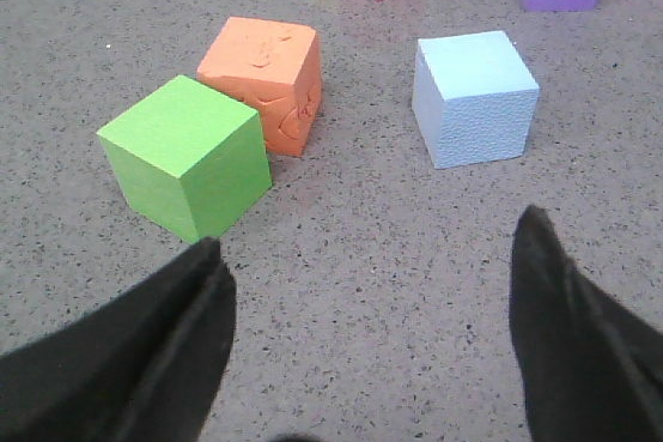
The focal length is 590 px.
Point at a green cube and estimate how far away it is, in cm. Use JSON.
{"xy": [184, 149], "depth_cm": 30.2}
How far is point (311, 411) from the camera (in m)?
0.272
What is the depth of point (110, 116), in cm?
40.8
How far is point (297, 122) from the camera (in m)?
0.364
